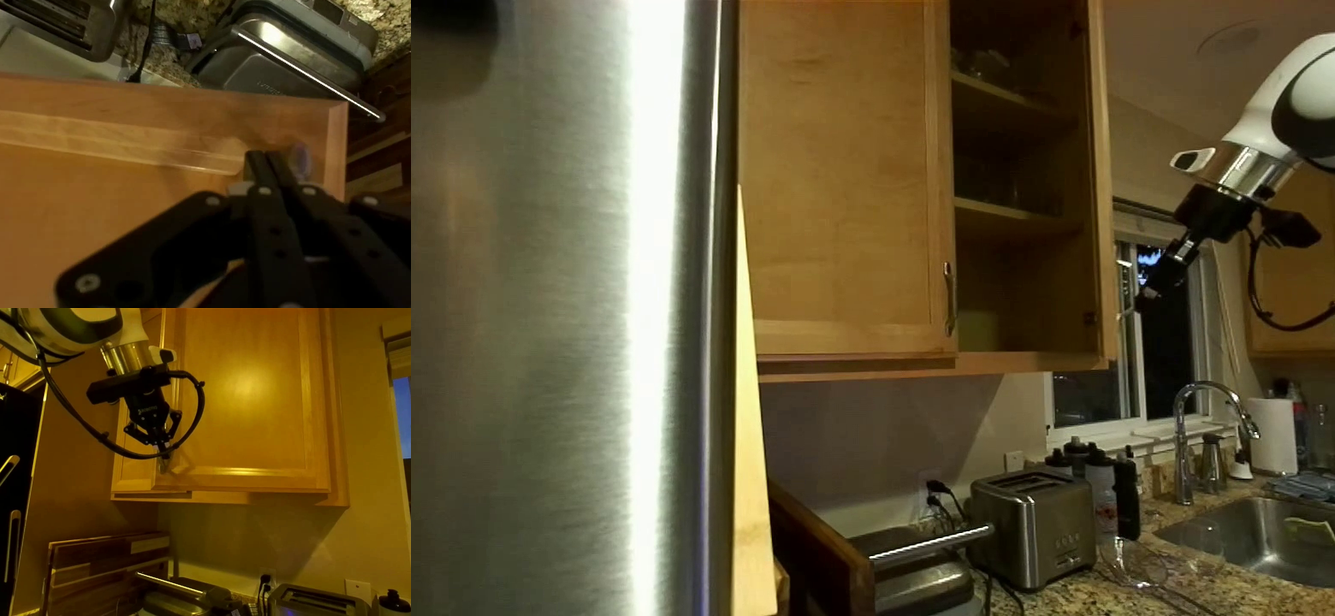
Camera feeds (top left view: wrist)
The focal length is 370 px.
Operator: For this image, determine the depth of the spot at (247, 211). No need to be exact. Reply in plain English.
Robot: The z-distance from the camera to the spot at (247, 211) is 5 inches.
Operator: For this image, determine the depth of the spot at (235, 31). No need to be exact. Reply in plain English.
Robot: The z-distance from the camera to the spot at (235, 31) is 23 inches.
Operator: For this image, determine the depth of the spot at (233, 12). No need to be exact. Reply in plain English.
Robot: The z-distance from the camera to the spot at (233, 12) is 27 inches.
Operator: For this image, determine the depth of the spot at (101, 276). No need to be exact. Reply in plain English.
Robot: The z-distance from the camera to the spot at (101, 276) is 3 inches.
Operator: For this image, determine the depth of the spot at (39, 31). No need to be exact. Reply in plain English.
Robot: The z-distance from the camera to the spot at (39, 31) is 27 inches.
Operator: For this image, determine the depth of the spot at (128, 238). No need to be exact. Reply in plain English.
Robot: The z-distance from the camera to the spot at (128, 238) is 4 inches.
